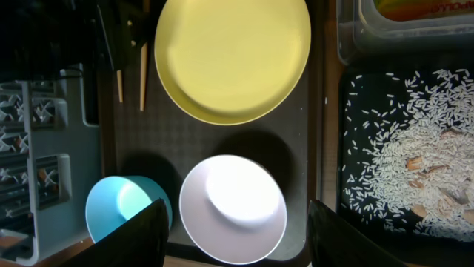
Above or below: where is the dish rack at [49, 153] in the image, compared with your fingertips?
above
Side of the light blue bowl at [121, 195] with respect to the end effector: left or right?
left
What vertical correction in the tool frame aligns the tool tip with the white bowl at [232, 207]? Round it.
down by 6 inches
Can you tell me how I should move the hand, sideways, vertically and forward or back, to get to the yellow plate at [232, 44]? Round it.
left by 0 inches / up by 2 inches / forward by 9 inches
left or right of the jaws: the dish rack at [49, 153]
left
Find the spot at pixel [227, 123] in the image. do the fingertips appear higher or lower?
lower
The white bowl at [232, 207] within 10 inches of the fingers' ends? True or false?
true
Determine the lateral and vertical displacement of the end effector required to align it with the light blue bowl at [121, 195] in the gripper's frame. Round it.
left by 7 inches / down by 6 inches
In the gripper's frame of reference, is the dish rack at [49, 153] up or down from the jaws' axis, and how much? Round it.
down by 3 inches
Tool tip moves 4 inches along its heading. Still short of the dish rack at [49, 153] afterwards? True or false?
true
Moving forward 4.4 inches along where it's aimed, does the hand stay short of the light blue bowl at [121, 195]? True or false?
true
